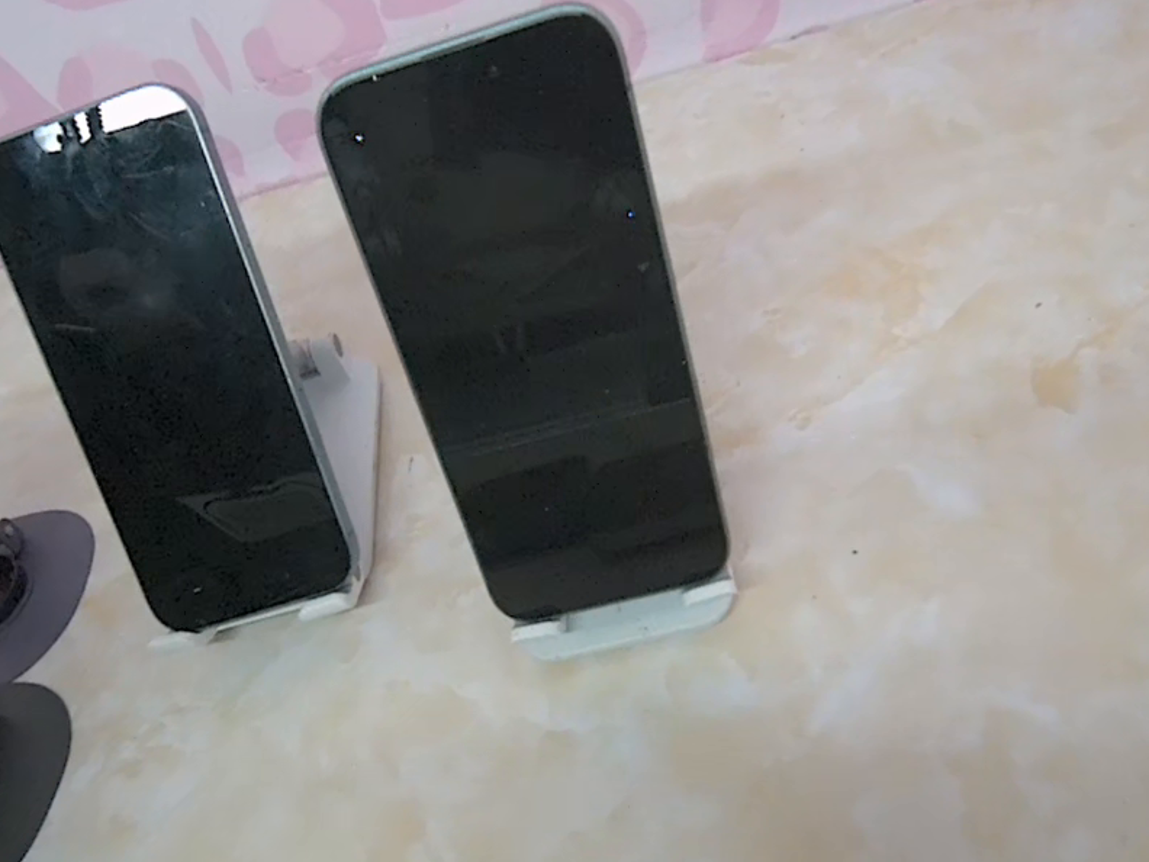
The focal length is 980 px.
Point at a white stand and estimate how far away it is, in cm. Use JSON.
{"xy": [681, 608], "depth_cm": 28.3}
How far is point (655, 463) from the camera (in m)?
0.261
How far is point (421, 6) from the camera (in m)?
0.496
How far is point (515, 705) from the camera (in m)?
0.291
